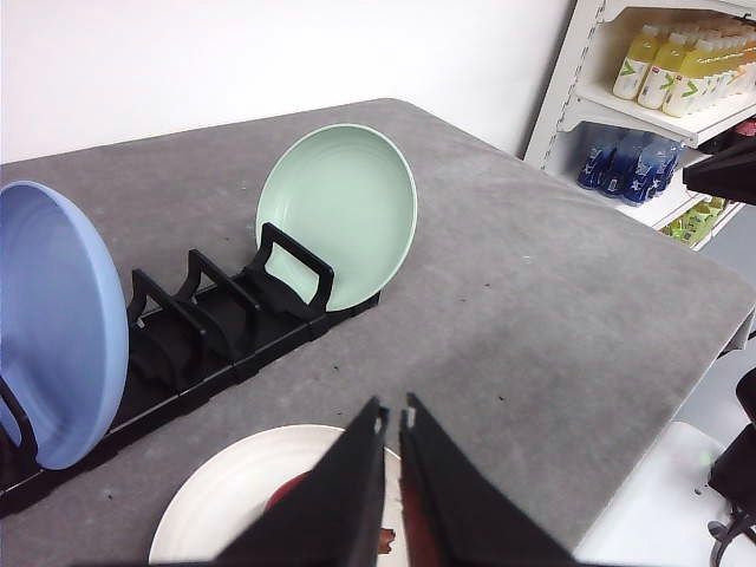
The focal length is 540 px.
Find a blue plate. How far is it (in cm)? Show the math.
Pixel: (64, 330)
Edges: (63, 197), (63, 468)
Apparent size = 468 − 197 = 271 px
Physical size ≈ 18.2 cm
Depth = focal length × physical size / apparent size = 540 × 18.2 / 271 = 36.3 cm
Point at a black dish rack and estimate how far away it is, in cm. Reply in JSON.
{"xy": [195, 349], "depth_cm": 44.9}
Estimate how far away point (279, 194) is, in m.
0.609
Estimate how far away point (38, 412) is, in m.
0.409
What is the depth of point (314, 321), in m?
0.546
